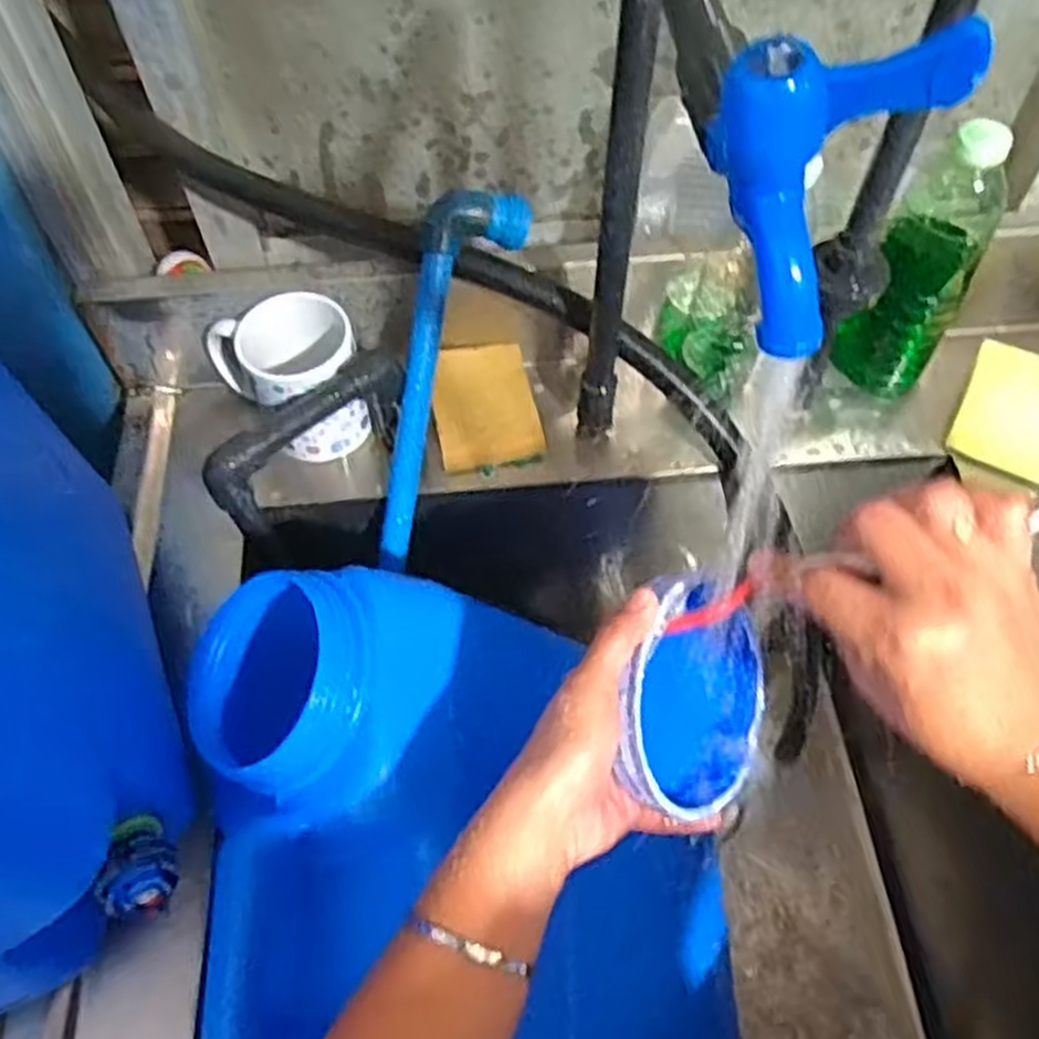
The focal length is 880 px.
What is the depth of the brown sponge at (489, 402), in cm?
65.8
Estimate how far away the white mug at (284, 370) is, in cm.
63.2
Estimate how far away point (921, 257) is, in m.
0.593
